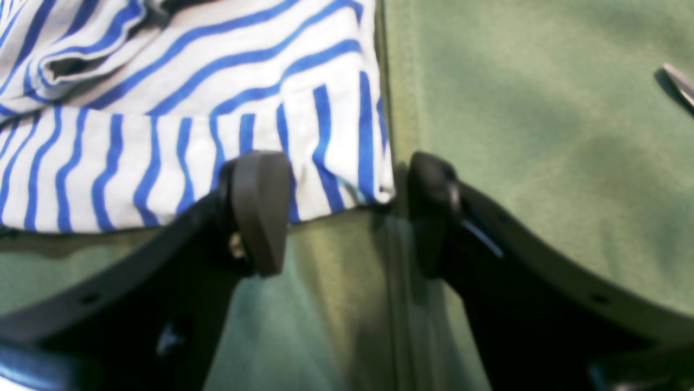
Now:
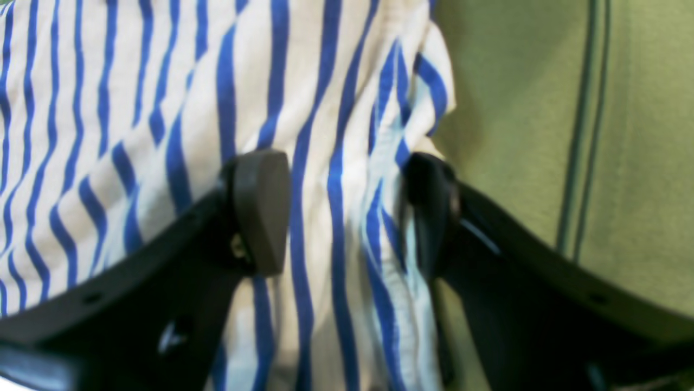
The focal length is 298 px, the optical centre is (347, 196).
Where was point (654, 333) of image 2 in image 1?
on the gripper
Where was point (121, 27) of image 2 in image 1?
out of view
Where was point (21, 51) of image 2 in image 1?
out of view
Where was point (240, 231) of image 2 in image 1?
on the gripper
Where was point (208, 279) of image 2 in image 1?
on the gripper
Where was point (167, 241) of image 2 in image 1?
on the gripper
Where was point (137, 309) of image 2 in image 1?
on the gripper
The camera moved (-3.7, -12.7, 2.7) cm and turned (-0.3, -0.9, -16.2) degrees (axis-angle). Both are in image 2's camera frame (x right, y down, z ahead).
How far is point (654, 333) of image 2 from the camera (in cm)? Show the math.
Match in image 1: it moves with the camera, so can't triangulate
Estimated depth ≈ 4.4 cm
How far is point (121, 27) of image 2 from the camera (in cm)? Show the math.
Match in image 1: out of view, so can't triangulate
Estimated depth ≈ 15.1 cm
